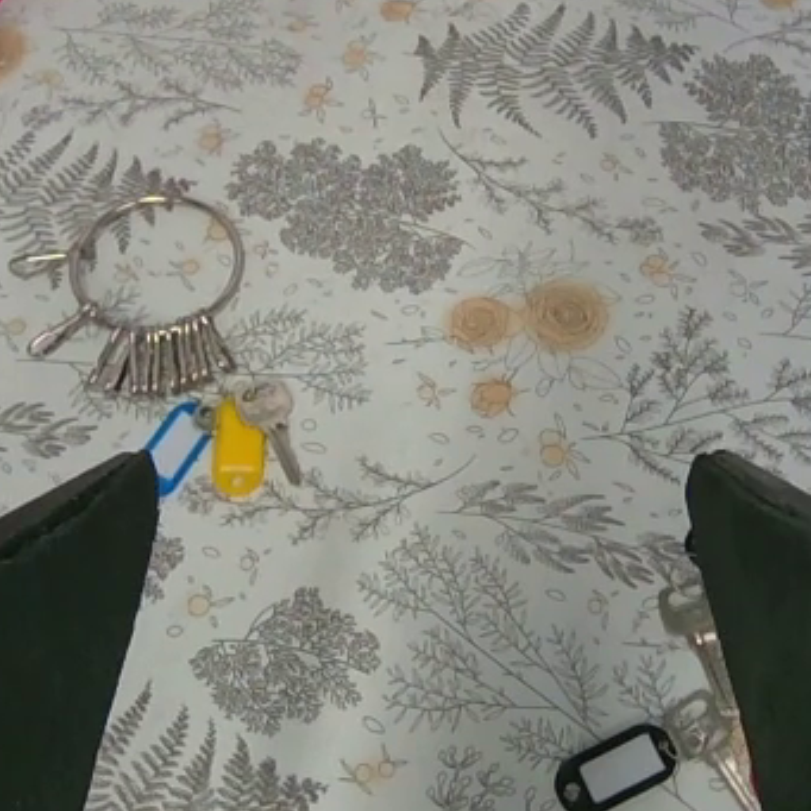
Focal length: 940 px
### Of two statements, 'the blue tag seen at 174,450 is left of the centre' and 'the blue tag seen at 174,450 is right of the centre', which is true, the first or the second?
the first

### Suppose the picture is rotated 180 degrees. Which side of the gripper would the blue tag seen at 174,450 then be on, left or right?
right

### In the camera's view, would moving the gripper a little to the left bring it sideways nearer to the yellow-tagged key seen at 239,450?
yes

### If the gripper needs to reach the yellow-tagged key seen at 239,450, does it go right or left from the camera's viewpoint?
left

